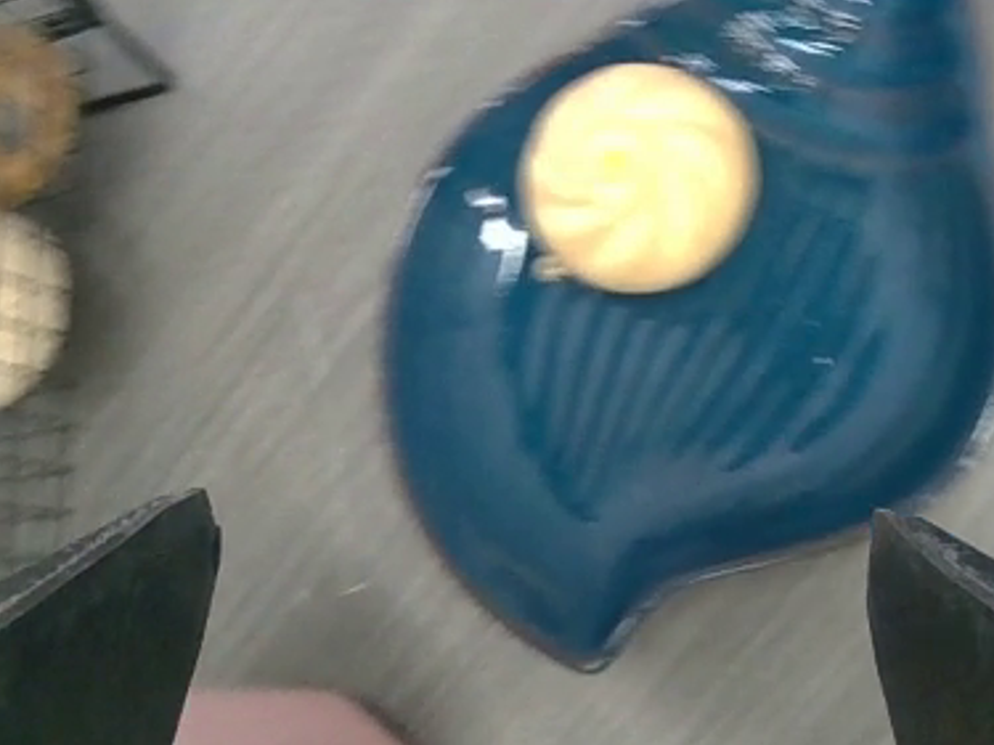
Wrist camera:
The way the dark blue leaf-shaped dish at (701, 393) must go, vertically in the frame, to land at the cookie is up.
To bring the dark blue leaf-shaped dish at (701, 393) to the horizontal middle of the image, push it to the left.
